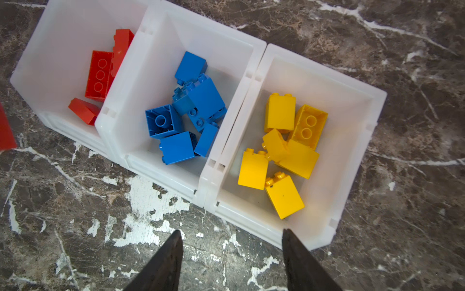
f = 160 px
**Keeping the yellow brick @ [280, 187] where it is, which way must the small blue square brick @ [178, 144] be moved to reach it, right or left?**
Right.

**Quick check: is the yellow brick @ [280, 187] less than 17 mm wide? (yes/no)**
No.

